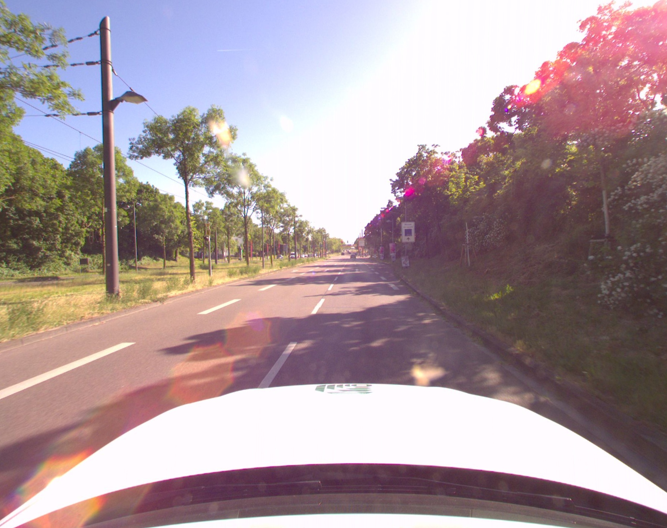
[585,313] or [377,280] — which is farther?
[377,280]

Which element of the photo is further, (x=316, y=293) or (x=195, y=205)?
(x=195, y=205)

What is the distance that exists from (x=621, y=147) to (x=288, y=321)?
11903 millimetres

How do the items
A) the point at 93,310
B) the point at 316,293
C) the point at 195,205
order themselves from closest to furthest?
the point at 93,310
the point at 316,293
the point at 195,205

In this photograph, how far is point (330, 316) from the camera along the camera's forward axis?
333 inches

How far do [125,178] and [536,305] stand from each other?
1145 inches

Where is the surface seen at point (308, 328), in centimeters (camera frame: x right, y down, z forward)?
(-50, 129, 717)

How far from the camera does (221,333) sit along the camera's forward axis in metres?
6.86

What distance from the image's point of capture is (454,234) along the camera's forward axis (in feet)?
85.2

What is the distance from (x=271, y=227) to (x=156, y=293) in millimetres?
24512

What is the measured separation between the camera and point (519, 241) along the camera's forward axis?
16846mm

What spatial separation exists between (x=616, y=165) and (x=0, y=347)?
14.8 meters

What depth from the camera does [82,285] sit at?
18719mm

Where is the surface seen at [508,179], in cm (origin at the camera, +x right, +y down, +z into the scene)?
(818, -389, 1604)

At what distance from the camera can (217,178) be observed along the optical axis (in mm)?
15718

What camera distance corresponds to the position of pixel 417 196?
91.7 ft

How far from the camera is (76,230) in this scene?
119 ft

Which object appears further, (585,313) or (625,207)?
(625,207)

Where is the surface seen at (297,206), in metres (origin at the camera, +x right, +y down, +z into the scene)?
(-4.63, -7.21, 44.10)

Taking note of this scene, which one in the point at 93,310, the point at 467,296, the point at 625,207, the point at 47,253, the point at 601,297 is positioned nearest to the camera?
the point at 601,297

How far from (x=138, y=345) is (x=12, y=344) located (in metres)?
2.15

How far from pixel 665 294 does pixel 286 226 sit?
135ft

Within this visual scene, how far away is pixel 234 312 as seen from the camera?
9.32 m
